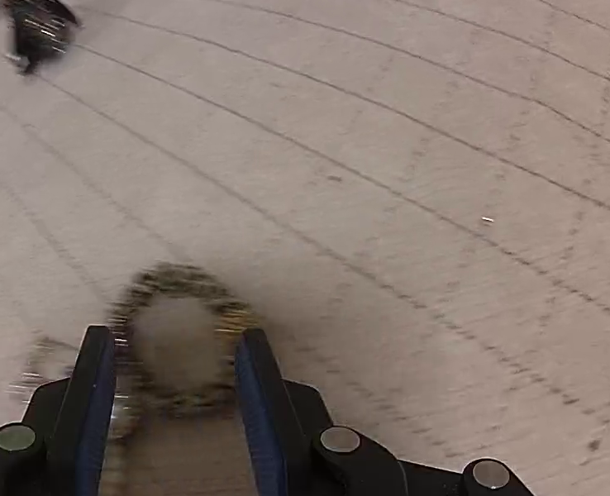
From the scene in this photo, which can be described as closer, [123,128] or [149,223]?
[149,223]

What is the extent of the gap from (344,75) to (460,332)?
13.0 centimetres

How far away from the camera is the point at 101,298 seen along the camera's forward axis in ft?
0.66

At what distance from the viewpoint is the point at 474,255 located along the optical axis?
17.7cm

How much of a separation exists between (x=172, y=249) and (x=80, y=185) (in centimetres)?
7.3

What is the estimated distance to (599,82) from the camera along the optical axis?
19.4 cm

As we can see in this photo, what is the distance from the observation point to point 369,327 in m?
0.17

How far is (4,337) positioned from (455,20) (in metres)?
0.27

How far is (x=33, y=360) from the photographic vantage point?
0.19 metres

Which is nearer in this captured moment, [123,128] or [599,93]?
[599,93]

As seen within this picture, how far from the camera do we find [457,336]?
165 mm

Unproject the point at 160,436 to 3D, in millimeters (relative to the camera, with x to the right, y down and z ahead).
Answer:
(-49, 69, 169)

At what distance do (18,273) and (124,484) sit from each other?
122 millimetres

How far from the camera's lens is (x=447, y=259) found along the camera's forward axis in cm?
17.8

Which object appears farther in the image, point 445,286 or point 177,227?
point 177,227

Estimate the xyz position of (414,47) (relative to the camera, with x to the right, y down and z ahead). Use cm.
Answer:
(5.7, -9.3, 22.8)

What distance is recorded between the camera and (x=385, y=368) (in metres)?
0.17
